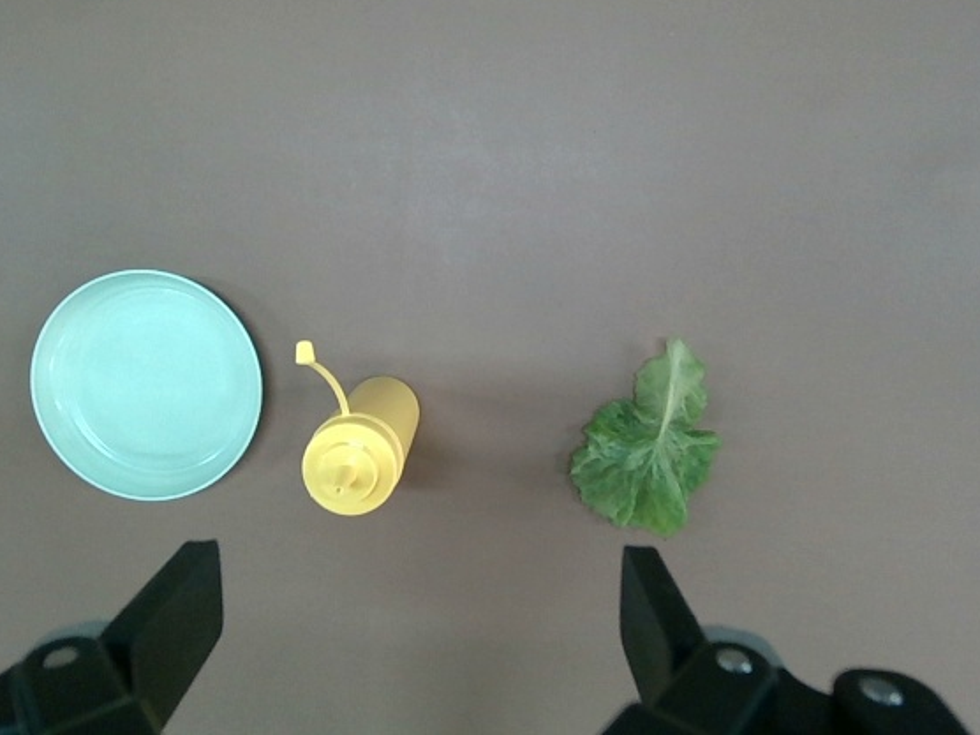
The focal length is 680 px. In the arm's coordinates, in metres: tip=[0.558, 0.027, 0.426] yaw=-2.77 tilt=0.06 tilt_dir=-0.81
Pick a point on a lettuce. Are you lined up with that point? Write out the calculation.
Lettuce: pixel (645, 450)
Going straight down, the gripper lands at: (467, 354)
Offset right in the image ≈ 0.150 m
Offset up in the image ≈ -0.082 m
Image right, in the arm's axes = (cos(yaw), sin(yaw)) = (cos(-2.77), sin(-2.77)) = (-0.932, -0.363)
Image up, in the arm's axes = (-sin(yaw), cos(yaw)) = (0.363, -0.932)
Move = offset right × image right + offset up × image up = 0.150 × (-0.932, -0.363) + (-0.082) × (0.363, -0.932) = (-0.170, 0.022) m
New position = tip + move = (0.558, 0.027) + (-0.170, 0.022) = (0.388, 0.049) m
Length of the move = √((-0.170)² + 0.022²) = 0.171 m
Lined up (within 0.02 m)? 0.171 ≥ 0.02, so no
